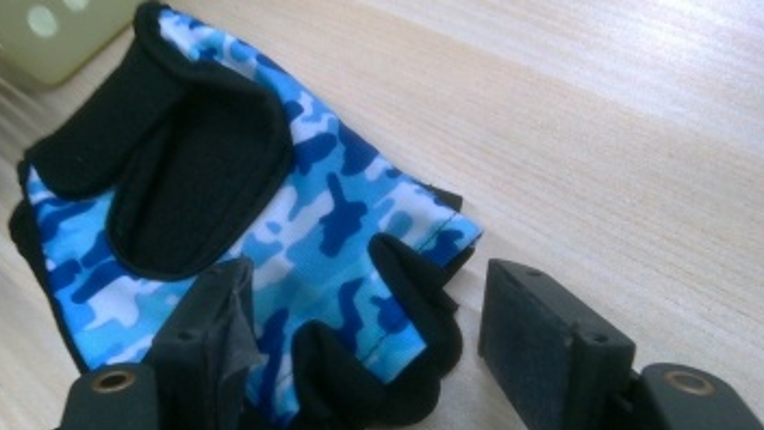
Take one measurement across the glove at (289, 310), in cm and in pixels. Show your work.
Physical span ~ 12.0 cm
Edges: (59, 129), (424, 416)
Span in the image = sqrt((424 - 59)**2 + (416 - 129)**2) = 464 px
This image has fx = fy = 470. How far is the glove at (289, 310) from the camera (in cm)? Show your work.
Depth = focal length * physical span / span in the image = 470 * 12.0 / 464 = 12.2 cm
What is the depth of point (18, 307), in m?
0.14
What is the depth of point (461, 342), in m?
0.11
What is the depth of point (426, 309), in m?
0.10
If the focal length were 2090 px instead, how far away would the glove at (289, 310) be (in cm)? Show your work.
Depth = focal length * physical span / span in the image = 2090 * 12.0 / 464 = 54.1 cm
